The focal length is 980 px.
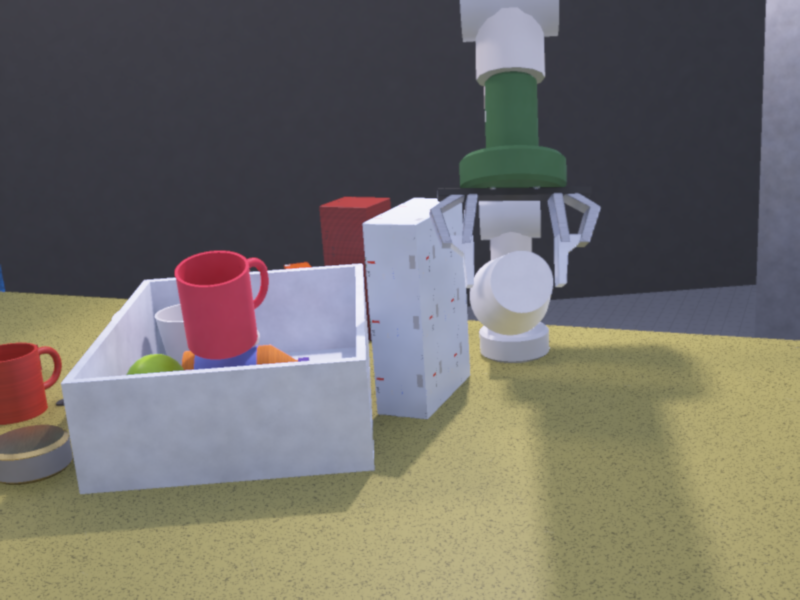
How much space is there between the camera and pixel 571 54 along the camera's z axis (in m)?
3.753

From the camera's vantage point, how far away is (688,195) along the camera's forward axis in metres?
3.921

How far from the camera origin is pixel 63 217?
3846mm

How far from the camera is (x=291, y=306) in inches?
53.40

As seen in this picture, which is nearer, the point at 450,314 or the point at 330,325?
the point at 450,314

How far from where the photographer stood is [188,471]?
0.993 meters

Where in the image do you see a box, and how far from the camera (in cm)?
(415, 309), 108.5 cm

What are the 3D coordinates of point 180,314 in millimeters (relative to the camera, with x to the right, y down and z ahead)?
(-296, 20, 1320)

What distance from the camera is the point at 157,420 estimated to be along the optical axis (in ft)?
3.205

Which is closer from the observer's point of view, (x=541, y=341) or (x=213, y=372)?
(x=213, y=372)

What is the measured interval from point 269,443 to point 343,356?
1.192 ft

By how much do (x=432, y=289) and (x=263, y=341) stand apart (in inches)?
13.78

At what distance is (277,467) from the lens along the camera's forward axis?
3.270ft

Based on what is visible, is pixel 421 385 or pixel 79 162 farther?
pixel 79 162

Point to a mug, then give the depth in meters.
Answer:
(219, 306), 1.087 meters

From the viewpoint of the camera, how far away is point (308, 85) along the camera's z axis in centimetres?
374.5

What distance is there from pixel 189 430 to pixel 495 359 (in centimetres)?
45.6

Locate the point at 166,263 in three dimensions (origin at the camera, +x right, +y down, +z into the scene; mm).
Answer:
(-933, -146, 3912)

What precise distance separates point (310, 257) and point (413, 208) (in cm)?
281.0
